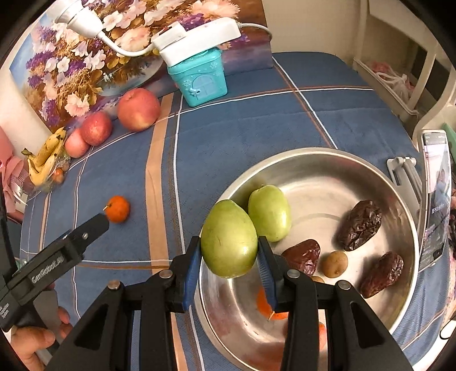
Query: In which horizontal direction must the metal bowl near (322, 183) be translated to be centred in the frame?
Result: left
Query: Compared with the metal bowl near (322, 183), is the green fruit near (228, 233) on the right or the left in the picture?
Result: left
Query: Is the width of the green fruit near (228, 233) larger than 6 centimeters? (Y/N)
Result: N
